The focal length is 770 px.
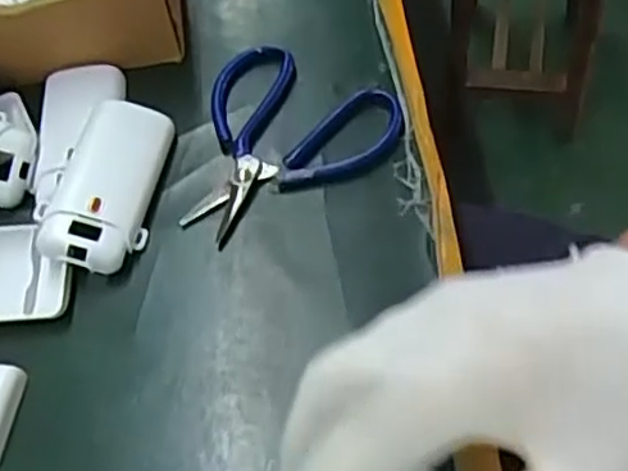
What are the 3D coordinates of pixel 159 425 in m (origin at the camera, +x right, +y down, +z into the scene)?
(-0.066, 0.080, 0.346)

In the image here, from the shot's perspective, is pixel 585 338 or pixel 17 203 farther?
pixel 17 203

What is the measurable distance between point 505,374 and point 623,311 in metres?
0.045

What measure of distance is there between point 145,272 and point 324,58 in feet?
0.518

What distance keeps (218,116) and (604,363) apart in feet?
0.811

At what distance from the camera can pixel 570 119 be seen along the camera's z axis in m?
1.199

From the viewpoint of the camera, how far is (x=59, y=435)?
346mm

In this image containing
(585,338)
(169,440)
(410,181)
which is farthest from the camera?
(410,181)

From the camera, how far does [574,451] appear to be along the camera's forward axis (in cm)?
23.0

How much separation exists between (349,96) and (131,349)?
0.567 feet

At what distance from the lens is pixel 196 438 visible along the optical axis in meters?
0.342

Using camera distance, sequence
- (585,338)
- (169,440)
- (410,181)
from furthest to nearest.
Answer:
1. (410,181)
2. (169,440)
3. (585,338)

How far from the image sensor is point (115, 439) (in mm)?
344

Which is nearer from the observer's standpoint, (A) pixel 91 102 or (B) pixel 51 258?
(B) pixel 51 258

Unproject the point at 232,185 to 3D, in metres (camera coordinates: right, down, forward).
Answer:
(-0.041, -0.026, 0.396)

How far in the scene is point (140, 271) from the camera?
0.383 meters

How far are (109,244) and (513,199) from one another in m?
1.029

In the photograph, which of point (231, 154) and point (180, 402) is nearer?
point (180, 402)

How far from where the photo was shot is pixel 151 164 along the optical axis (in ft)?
1.303

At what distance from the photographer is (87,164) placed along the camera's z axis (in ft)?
1.284

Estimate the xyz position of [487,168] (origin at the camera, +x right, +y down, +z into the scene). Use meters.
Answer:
(0.286, -0.111, 1.263)

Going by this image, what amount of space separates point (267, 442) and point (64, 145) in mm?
185

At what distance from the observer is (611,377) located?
23.4cm
